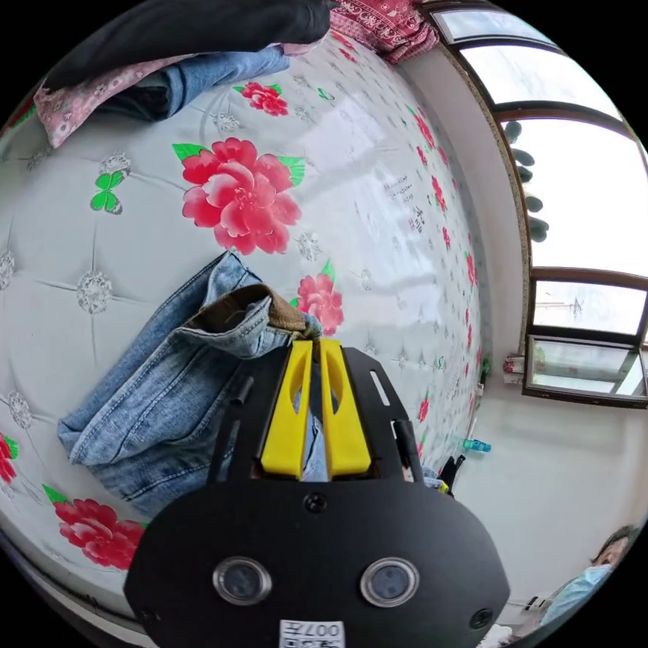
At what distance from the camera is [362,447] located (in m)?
0.06

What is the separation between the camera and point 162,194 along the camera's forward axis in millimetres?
139

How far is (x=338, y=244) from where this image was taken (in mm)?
292

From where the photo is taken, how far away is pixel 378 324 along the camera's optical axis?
36.1 centimetres

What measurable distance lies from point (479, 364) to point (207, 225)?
1.99 meters

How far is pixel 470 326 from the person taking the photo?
1.03m

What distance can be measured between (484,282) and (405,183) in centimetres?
135.0

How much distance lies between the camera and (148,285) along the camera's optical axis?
0.456ft

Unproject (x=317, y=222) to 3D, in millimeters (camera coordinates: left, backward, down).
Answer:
(9, -265, -136)

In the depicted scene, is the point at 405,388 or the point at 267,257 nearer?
the point at 267,257

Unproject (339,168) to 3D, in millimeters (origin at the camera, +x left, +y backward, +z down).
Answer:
(-26, -296, -259)

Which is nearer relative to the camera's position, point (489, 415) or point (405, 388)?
point (405, 388)

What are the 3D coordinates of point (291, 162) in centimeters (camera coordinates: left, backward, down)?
(4.3, -23.4, -21.6)

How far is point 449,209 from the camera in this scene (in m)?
0.76

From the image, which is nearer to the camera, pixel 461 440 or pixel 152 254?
pixel 152 254

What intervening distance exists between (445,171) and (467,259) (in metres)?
0.49

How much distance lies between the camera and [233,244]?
192 mm

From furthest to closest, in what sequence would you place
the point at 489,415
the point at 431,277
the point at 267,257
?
the point at 489,415 > the point at 431,277 > the point at 267,257

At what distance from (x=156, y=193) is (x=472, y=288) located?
1.38 meters

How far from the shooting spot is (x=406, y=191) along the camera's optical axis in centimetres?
46.6

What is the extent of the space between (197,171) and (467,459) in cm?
219.5

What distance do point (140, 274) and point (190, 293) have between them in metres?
0.05

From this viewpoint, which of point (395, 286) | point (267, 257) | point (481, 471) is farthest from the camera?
point (481, 471)
